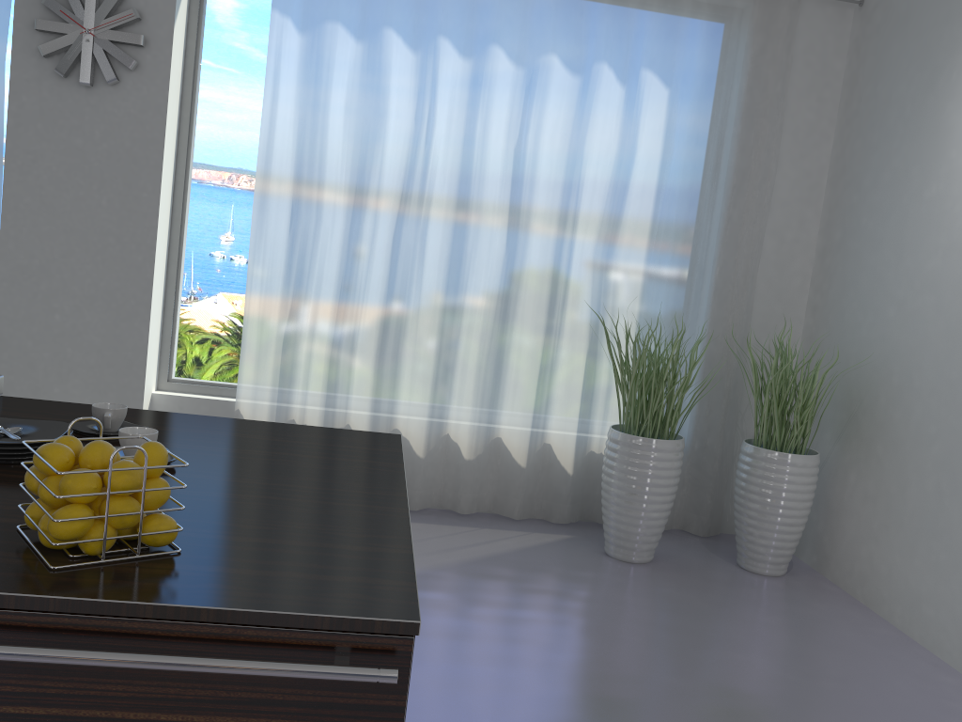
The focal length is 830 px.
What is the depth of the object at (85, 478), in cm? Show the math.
Edge pixels: (64, 480), (102, 480)
Physical span ≈ 6.0 cm
Span in pixels = 102 − 64 = 38 px
Distance = focal length × physical span ÷ span in pixels = 830 × 6.0 ÷ 38 = 131.1 cm
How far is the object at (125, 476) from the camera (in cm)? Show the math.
Edge pixels: (102, 476), (142, 476)
Physical span ≈ 6.0 cm
Span in pixels = 142 − 102 = 40 px
Distance = focal length × physical span ÷ span in pixels = 830 × 6.0 ÷ 40 = 124.5 cm
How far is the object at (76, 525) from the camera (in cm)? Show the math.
Edge pixels: (49, 522), (93, 522)
Physical span ≈ 6.3 cm
Span in pixels = 93 − 49 = 44 px
Distance = focal length × physical span ÷ span in pixels = 830 × 6.3 ÷ 44 = 118.8 cm
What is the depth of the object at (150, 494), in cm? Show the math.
Edge pixels: (143, 506), (168, 483)
Physical span ≈ 5.3 cm
Span in pixels = √((168 − 143)² + (506 − 483)²) = 34 px
Distance = focal length × physical span ÷ span in pixels = 830 × 5.3 ÷ 34 = 129.4 cm
